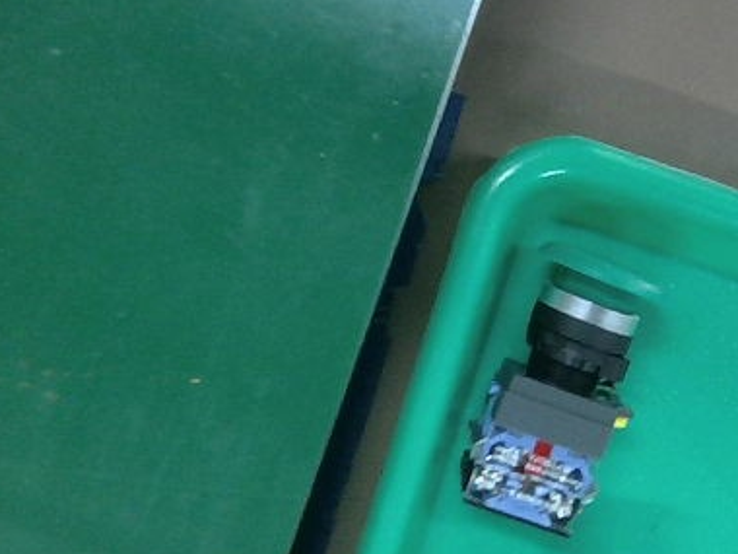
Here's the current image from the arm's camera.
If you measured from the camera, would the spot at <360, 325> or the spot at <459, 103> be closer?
spot at <360, 325>
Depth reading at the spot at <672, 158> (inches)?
11
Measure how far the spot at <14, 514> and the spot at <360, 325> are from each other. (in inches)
3
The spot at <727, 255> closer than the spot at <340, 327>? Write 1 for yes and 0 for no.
0
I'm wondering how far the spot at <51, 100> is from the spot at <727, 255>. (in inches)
7
